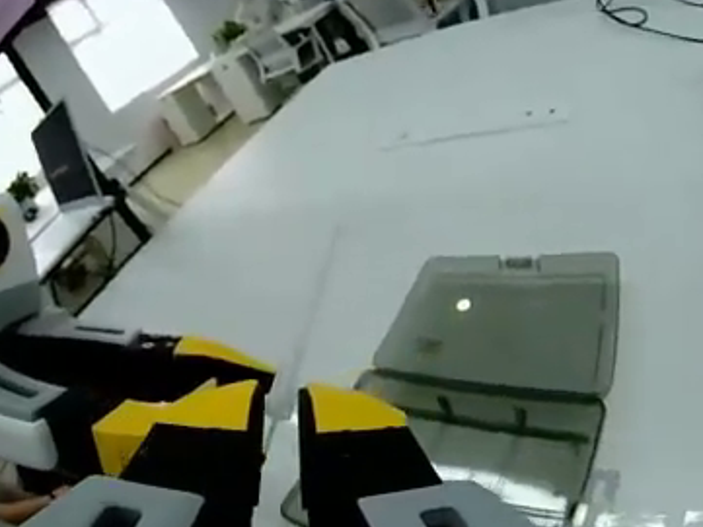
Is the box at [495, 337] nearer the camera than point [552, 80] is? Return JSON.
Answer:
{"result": true}
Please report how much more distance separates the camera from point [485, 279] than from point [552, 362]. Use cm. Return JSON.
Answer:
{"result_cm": 8.0}
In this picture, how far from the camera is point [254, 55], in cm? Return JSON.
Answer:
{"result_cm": 332.4}
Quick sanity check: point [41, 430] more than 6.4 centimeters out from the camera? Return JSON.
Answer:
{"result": true}
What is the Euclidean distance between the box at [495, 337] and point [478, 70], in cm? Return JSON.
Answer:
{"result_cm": 57.1}
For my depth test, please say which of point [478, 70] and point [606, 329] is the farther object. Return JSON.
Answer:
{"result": "point [478, 70]"}
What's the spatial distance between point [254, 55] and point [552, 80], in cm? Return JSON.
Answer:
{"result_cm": 344.0}
